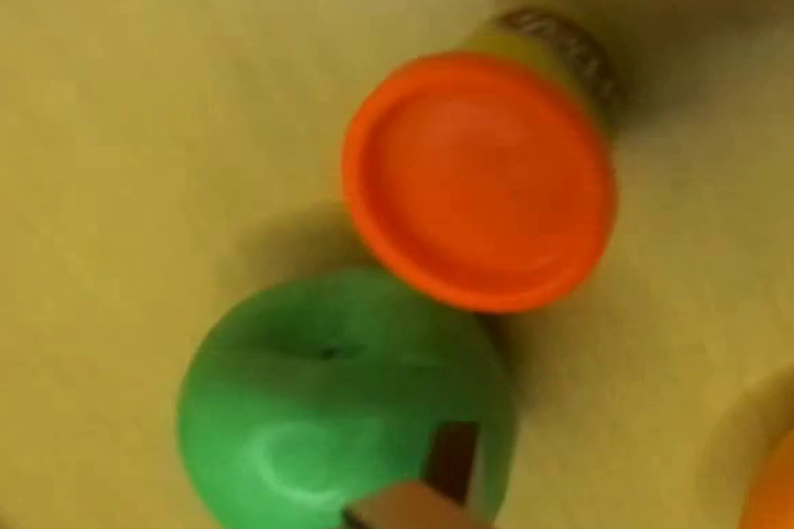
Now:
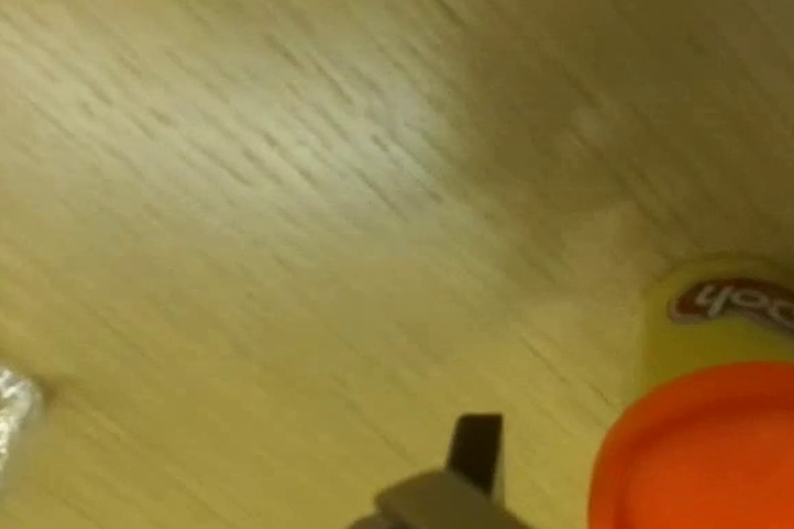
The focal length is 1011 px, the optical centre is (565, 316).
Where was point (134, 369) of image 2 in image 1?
out of view
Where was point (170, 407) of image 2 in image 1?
out of view
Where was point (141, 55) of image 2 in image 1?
out of view
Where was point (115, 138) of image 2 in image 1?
out of view
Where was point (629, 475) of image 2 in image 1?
[376, 108]
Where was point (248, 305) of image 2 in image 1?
out of view
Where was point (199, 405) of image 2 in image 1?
out of view
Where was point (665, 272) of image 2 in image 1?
out of view
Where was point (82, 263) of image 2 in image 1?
out of view
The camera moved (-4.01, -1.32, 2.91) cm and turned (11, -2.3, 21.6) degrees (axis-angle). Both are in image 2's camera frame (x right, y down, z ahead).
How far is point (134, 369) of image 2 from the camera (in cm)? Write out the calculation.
Match in image 1: out of view, so can't triangulate
Depth by eye: about 21.1 cm
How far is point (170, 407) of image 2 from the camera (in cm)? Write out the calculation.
Match in image 1: out of view, so can't triangulate
Depth by eye: about 21.6 cm
